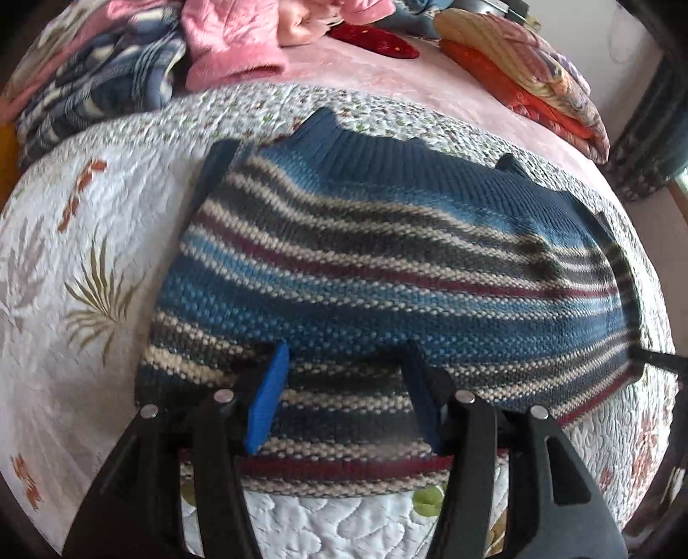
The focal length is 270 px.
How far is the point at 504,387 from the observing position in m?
0.124

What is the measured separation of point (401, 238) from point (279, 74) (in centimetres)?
36.3

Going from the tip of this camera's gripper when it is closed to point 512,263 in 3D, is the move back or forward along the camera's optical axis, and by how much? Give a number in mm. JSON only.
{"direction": "forward", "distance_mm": 32}

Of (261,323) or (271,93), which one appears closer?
(261,323)

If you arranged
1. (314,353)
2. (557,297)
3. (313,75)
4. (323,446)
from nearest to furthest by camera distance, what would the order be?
(323,446)
(314,353)
(557,297)
(313,75)

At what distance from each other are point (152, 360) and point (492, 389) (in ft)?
0.569

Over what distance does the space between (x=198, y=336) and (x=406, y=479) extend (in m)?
0.121

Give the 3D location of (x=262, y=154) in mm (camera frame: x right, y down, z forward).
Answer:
(-55, -86, 156)

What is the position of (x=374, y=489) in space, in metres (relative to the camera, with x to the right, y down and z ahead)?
(0.014, 0.097, 0.096)

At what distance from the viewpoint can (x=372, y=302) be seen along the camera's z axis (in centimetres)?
13.6

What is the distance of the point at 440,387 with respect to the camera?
8.4cm

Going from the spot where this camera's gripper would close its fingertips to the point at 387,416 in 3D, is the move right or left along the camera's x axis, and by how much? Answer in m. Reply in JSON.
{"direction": "right", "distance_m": 0.020}

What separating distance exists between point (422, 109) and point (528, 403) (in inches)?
14.95

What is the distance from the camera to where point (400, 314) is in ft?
0.440

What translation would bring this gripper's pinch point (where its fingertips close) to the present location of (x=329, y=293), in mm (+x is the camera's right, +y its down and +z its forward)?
(-8, -29, 7)

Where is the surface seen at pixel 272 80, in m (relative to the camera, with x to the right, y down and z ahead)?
(-0.106, -0.295, 0.292)

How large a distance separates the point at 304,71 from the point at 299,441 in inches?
18.90

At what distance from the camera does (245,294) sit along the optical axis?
129 millimetres

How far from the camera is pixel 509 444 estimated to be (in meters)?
0.063

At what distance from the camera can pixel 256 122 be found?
229 mm

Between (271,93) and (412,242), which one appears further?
(271,93)

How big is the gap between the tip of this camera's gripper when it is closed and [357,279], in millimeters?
39

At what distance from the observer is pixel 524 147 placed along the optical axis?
1.169 ft

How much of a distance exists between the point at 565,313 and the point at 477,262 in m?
0.085

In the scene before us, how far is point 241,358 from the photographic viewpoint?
0.114 m

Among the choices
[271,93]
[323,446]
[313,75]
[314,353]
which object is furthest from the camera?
[313,75]

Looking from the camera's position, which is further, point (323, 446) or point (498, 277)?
point (498, 277)
